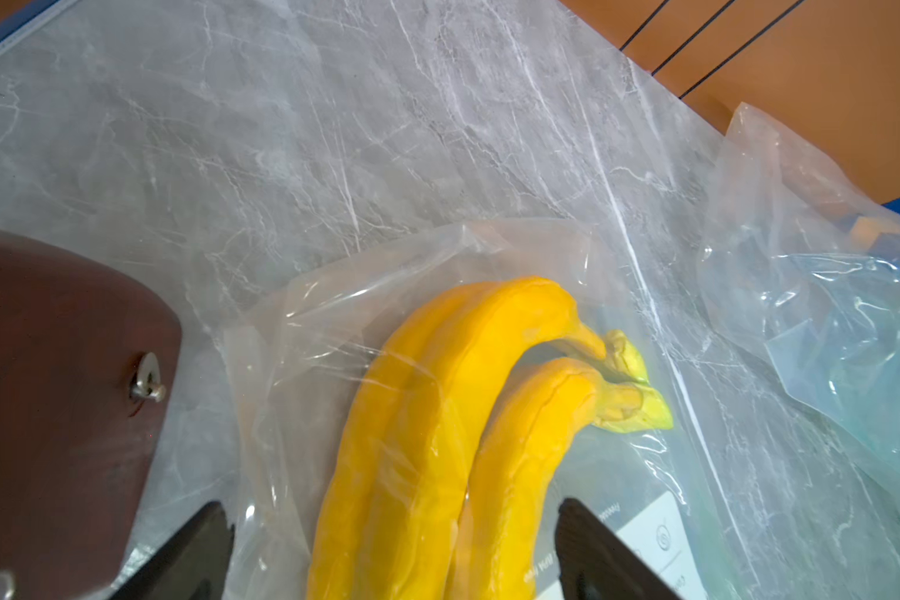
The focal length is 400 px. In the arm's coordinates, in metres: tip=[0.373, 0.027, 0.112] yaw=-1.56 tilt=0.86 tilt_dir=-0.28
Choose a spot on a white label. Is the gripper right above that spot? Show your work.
White label: pixel (660, 520)
Going straight down, the gripper lands at: (350, 496)
Gap right in the image ≈ 0.142 m
Gap up in the image ≈ -0.014 m
Image right, in the arm's axes = (cos(yaw), sin(yaw)) = (cos(-1.56), sin(-1.56)) = (0.011, -1.000)
Image up, in the arm's axes = (-sin(yaw), cos(yaw)) = (1.000, 0.011)
Move = gap right · image right + gap up · image up = 0.142 · (0.011, -1.000) + (-0.014) · (1.000, 0.011) = (-0.012, -0.142) m
Goal = tip + move = (0.373, 0.027) + (-0.012, -0.142) = (0.361, -0.115) m
Distance to move = √((-0.012)² + (-0.142)²) = 0.143 m
Lined up (within 0.02 m)? 0.143 ≥ 0.02, so no
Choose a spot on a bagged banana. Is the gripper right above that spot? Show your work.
Bagged banana: pixel (452, 384)
Going straight down, the gripper lands at: (350, 496)
Gap right in the image ≈ 0.032 m
Gap up in the image ≈ 0.037 m
Image right, in the arm's axes = (cos(yaw), sin(yaw)) = (cos(-1.56), sin(-1.56)) = (0.011, -1.000)
Image up, in the arm's axes = (-sin(yaw), cos(yaw)) = (1.000, 0.011)
Move = gap right · image right + gap up · image up = 0.032 · (0.011, -1.000) + 0.037 · (1.000, 0.011) = (0.037, -0.032) m
Goal = tip + move = (0.373, 0.027) + (0.037, -0.032) = (0.410, -0.005) m
Distance to move = √(0.037² + (-0.032)²) = 0.049 m
Lined up (within 0.02 m)? 0.049 ≥ 0.02, so no
